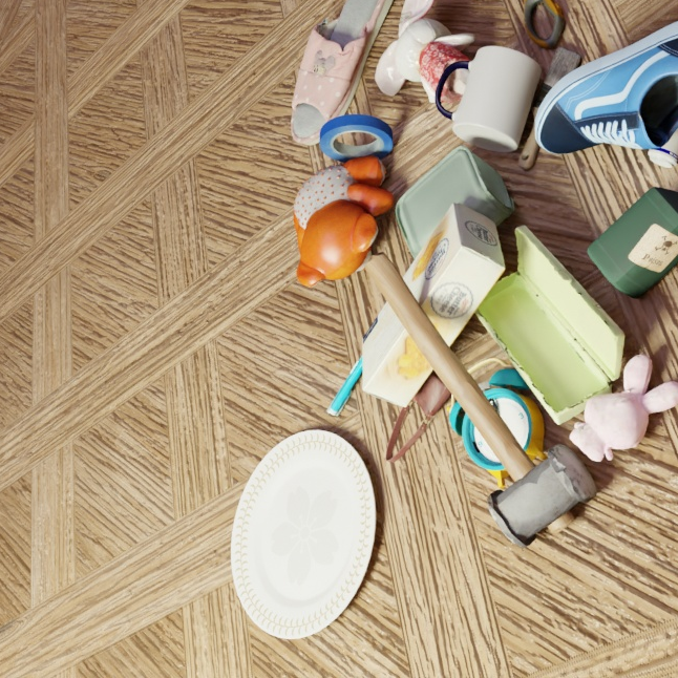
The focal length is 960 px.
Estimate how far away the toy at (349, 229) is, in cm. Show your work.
Endpoints: (343, 162), (343, 278)
Actual size ≈ 14.7 cm
Apparent size = 278 - 162 = 116 px
Distance from the camera = focal length · actual size / apparent size = 960 · 14.7 / 116 = 121.7 cm
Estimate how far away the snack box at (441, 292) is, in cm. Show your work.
Endpoints: (490, 220), (367, 394)
Actual size ≈ 23.2 cm
Apparent size = √((490 - 367)² + (394 - 220)²) = 213 px
Distance from the camera = focal length · actual size / apparent size = 960 · 23.2 / 213 = 104.6 cm
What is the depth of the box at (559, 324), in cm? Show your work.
Endpoints: (514, 231), (621, 373)
Actual size ≈ 18.1 cm
Apparent size = √((621 - 514)² + (373 - 231)²) = 178 px
Distance from the camera = focal length · actual size / apparent size = 960 · 18.1 / 178 = 97.6 cm
